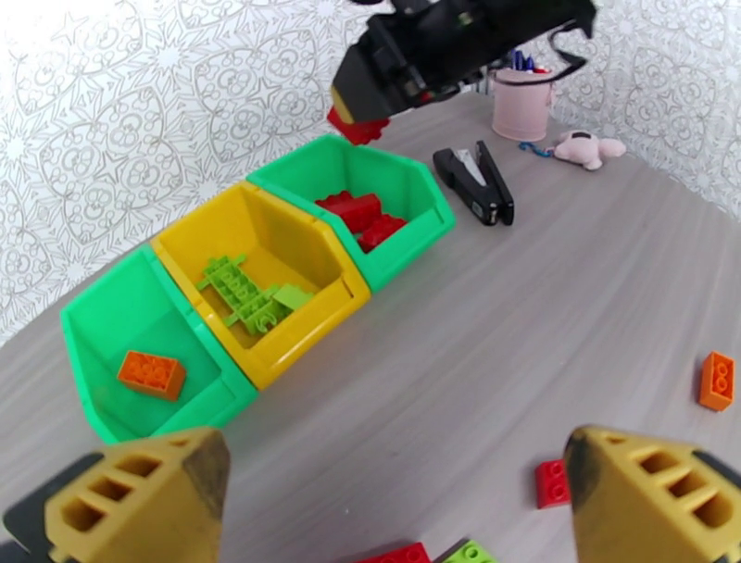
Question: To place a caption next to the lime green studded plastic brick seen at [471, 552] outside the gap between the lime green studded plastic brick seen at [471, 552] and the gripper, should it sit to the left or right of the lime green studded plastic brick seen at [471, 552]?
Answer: right

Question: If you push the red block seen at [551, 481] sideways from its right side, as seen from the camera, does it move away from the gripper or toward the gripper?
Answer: toward the gripper

